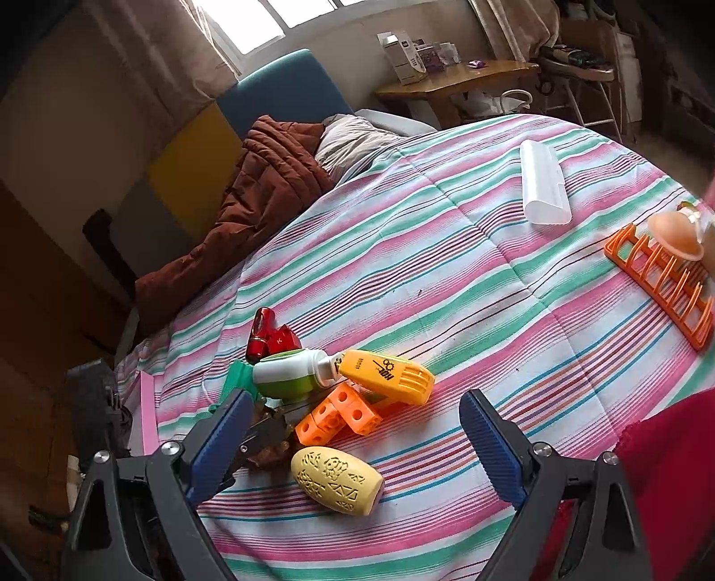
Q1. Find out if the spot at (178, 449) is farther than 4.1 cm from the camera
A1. Yes

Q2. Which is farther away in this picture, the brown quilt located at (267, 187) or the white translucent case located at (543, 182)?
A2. The brown quilt

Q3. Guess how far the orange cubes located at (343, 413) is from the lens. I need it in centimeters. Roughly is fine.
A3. 19 cm

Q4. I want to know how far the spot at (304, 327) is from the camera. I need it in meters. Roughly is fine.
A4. 0.30 m

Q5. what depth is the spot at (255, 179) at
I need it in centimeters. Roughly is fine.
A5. 48 cm

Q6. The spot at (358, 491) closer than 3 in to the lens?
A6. No

